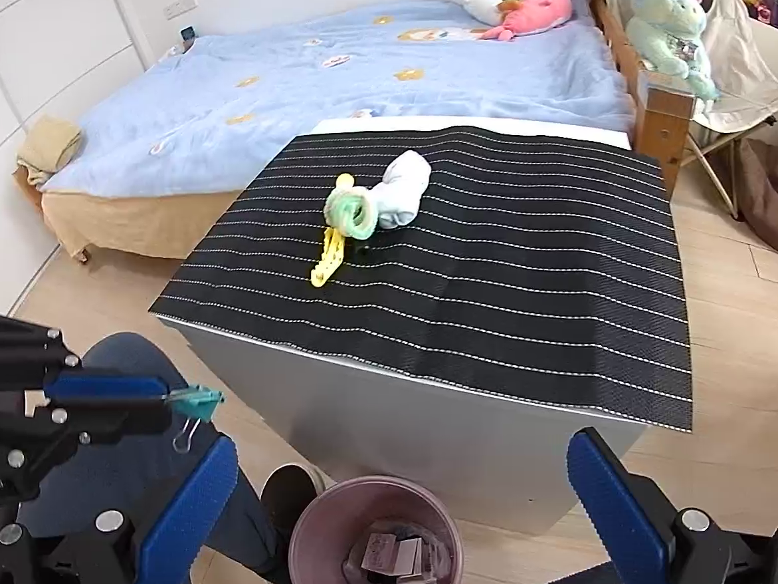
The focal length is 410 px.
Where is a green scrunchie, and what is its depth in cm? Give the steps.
Position in the image: (353, 214)
Edges: (324, 213), (377, 213)
Size in the image = 377 - 324 = 53 px
Physical size ~ 3.9 cm
Distance from the camera = focal length * physical size / size in the image = 410 * 3.9 / 53 = 30.2 cm
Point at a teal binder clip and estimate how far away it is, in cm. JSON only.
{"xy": [197, 405], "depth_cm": 16.4}
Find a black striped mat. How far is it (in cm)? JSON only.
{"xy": [453, 264], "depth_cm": 29.0}
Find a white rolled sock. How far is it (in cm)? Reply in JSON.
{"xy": [406, 194], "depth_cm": 30.3}
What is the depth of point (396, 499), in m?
0.524
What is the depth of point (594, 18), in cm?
95.9
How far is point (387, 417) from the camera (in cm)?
31.3
